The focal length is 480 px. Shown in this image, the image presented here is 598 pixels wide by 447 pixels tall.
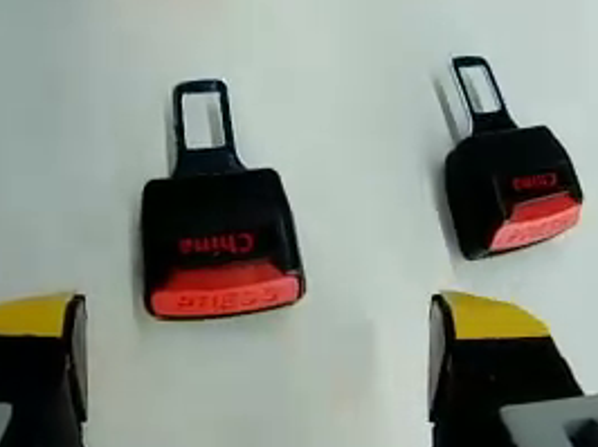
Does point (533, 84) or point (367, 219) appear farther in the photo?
point (533, 84)

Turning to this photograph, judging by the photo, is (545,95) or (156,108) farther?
(545,95)

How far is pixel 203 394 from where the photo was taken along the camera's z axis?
0.510ft

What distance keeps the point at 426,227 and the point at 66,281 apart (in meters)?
0.137

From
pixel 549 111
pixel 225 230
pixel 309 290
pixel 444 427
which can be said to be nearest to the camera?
pixel 444 427

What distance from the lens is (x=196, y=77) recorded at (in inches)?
7.43

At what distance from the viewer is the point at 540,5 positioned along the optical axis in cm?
23.8

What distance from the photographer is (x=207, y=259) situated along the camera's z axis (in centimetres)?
14.5

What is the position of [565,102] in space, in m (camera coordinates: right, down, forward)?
(0.143, -0.054, 0.219)

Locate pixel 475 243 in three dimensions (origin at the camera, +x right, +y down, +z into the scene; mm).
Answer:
(67, 10, 173)

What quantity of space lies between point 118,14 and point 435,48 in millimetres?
153

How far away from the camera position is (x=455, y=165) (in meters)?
0.181

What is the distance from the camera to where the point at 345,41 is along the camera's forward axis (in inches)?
8.14

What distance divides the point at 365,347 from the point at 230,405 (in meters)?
0.051

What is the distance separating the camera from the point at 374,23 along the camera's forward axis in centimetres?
21.2

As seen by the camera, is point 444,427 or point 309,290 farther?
point 309,290

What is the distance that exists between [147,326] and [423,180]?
12.0cm

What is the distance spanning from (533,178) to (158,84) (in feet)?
0.509

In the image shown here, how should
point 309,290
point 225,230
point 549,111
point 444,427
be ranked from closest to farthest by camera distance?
point 444,427 < point 225,230 < point 309,290 < point 549,111

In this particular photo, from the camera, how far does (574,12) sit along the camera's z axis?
243 millimetres

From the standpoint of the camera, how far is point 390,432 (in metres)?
0.162

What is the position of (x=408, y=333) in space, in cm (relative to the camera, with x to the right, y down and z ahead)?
(4.1, 4.2, 17.3)

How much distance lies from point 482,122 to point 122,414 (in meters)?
0.180
